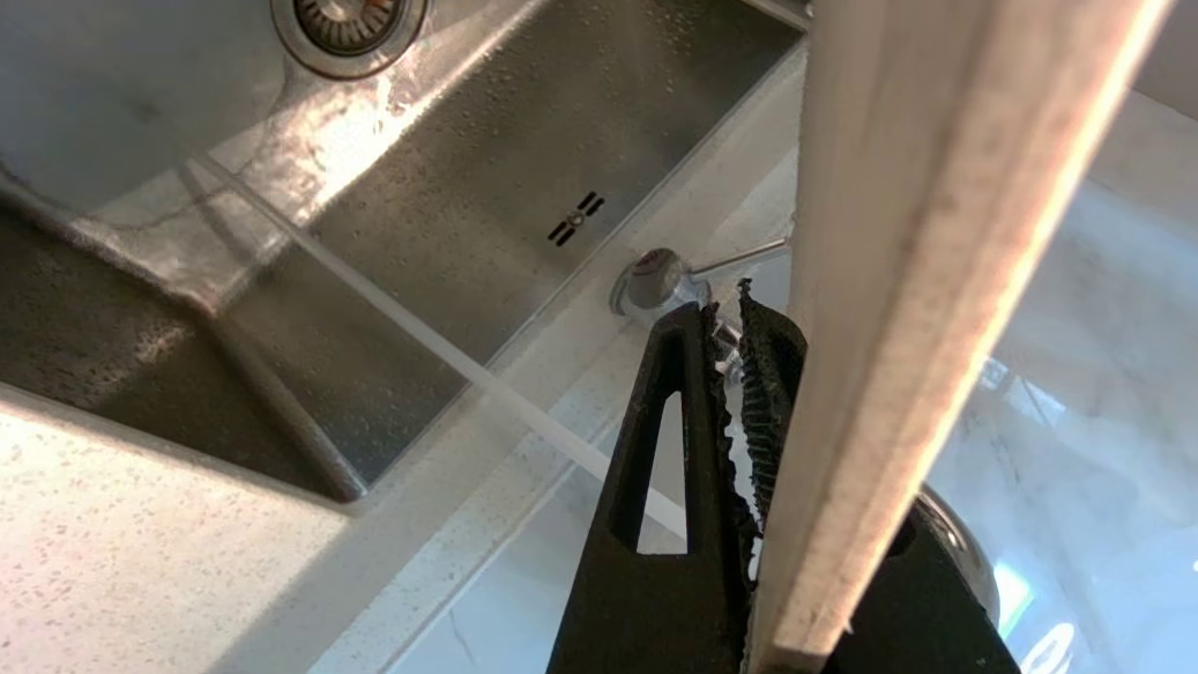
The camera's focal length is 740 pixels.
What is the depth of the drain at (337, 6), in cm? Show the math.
True size ≈ 10.9 cm
Edges: (273, 6), (425, 6)
Size in pixels = 425 - 273 = 152 px
Distance from the camera = focal length · true size / size in pixels = 740 · 10.9 / 152 = 53.1 cm
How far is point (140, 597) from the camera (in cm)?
37.2
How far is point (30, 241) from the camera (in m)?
0.426
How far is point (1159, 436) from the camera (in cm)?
53.4
